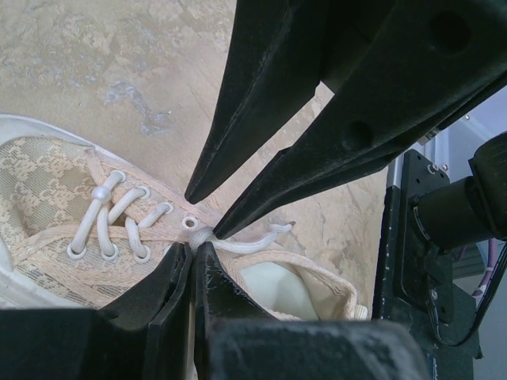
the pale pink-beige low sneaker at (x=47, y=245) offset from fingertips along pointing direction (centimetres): 0.8
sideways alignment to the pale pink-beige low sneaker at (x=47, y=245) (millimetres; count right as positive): -69
